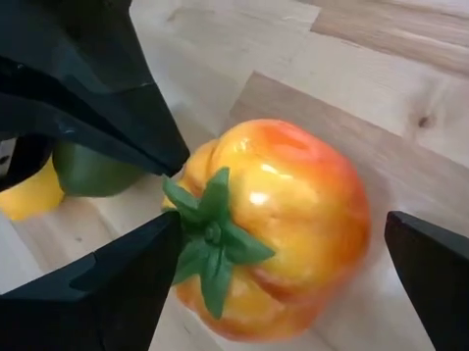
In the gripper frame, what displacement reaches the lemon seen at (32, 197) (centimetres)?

16.6 centimetres left; 3.4 centimetres down; 9.9 centimetres forward

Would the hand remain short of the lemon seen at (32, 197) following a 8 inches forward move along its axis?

No

